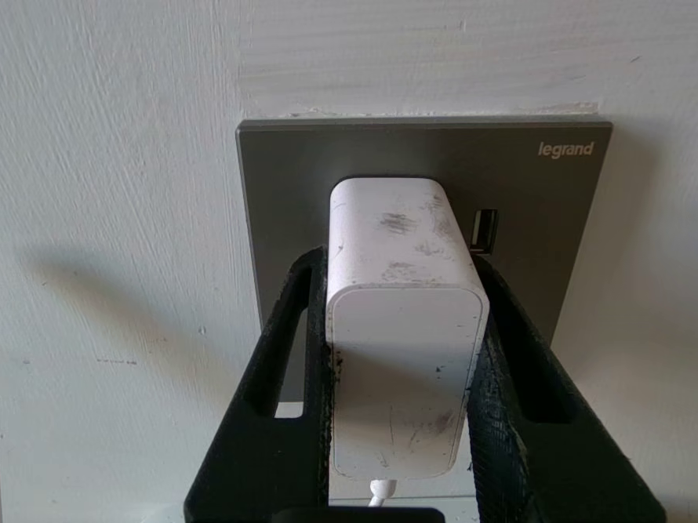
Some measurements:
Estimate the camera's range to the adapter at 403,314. 3.7 inches
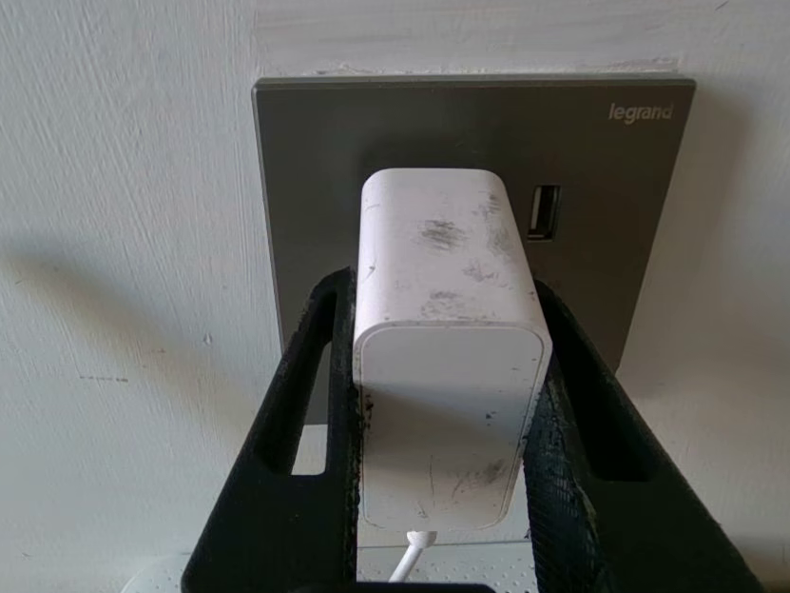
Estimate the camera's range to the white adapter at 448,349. 3.7 inches
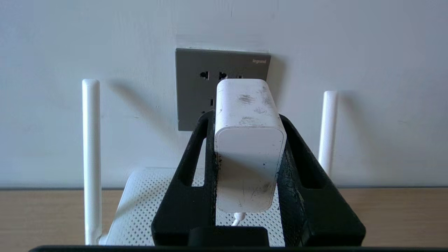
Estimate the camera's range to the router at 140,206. 9.9 inches
